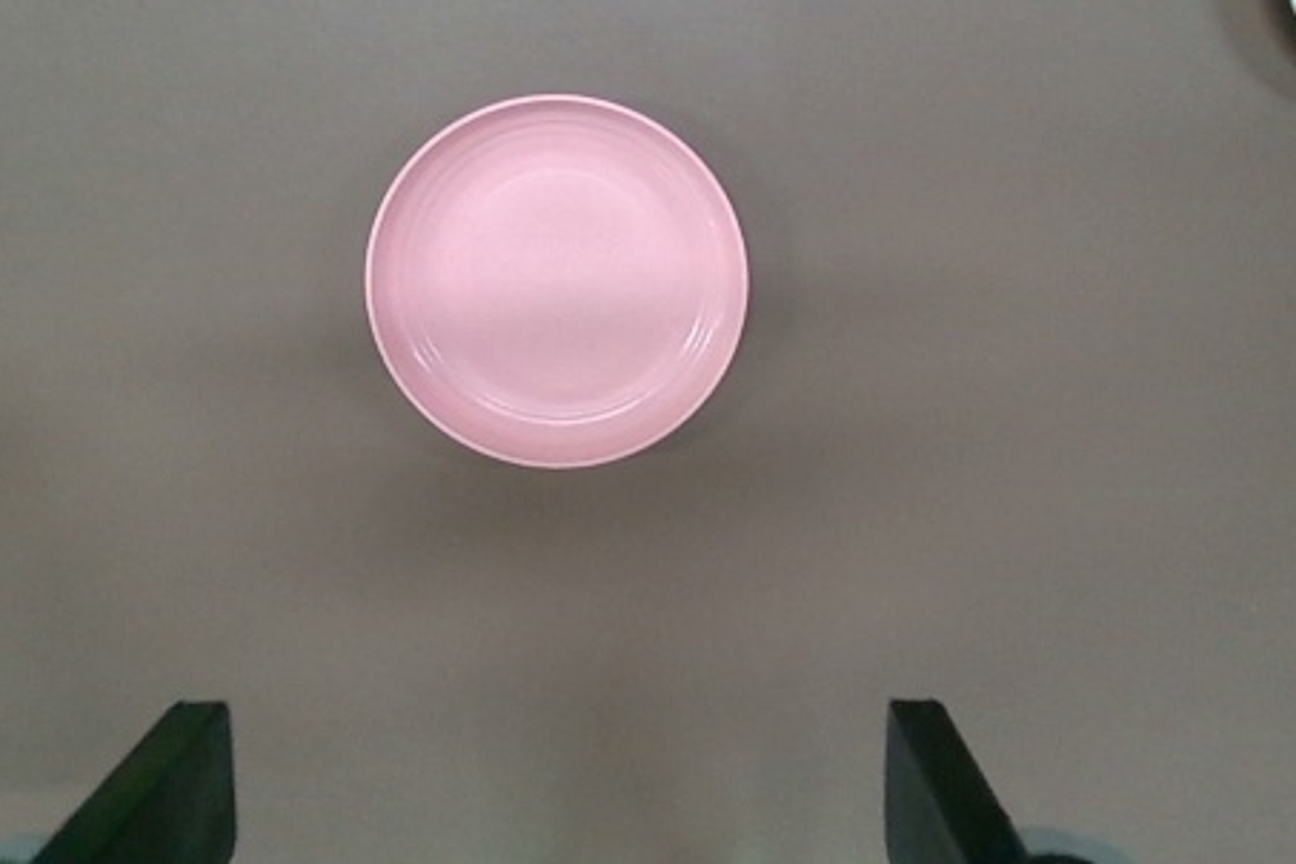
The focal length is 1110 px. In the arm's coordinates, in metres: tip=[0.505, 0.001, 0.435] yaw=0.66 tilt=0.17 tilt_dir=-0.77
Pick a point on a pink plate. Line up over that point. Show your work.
Pink plate: pixel (559, 281)
Where the gripper would land: (591, 213)
Offset right in the picture: about -0.019 m
Offset up in the picture: about -0.037 m
Picture right, in the arm's axes = (cos(yaw), sin(yaw)) = (cos(0.66), sin(0.66)) = (0.790, 0.613)
Picture up, in the arm's axes = (-sin(yaw), cos(yaw)) = (-0.613, 0.790)
Move = offset right * picture right + offset up * picture up = -0.019 * (0.790, 0.613) + (-0.037) * (-0.613, 0.790) = (0.008, -0.041) m
New position = tip + move = (0.505, 0.001) + (0.008, -0.041) = (0.513, -0.040) m
Distance to move = sqrt(0.008^2 + (-0.041)^2) = 0.042 m
Already lined up (within 0.02 m)? 0.042 >= 0.02, so no
